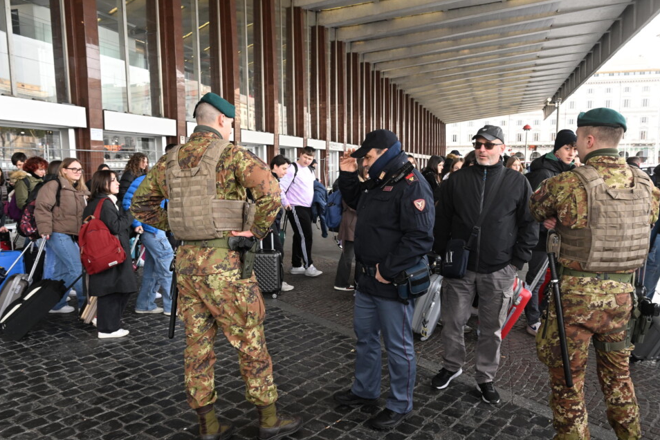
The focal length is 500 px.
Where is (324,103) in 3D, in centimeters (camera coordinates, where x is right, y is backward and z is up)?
(-24, -2233, 511)

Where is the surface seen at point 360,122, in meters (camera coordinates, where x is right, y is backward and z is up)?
(1.66, -27.63, 5.33)

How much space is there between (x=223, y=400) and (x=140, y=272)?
4.82 metres

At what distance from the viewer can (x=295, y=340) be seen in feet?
16.4

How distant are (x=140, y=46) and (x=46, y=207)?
8256mm

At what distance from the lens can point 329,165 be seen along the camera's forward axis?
2306 centimetres

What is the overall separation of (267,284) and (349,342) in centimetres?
181

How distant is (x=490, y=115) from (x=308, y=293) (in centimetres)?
6546

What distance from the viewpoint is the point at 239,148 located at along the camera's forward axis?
308 centimetres

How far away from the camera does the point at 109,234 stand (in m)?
4.97

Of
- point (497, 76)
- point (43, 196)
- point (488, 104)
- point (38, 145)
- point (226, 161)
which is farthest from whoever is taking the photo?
point (488, 104)

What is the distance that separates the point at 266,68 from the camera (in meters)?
17.6

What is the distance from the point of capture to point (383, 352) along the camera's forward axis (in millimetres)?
4614

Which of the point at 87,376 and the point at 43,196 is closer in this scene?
the point at 87,376

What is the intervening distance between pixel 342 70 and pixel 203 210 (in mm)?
22566

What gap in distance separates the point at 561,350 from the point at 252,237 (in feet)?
6.12

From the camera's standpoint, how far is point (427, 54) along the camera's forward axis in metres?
26.8

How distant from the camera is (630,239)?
8.39 feet

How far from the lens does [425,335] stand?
4.92 meters

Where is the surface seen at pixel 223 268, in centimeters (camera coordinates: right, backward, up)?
(-62, -298, -29)

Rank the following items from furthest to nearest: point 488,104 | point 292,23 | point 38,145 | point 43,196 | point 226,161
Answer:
1. point 488,104
2. point 292,23
3. point 38,145
4. point 43,196
5. point 226,161

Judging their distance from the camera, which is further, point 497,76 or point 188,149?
point 497,76
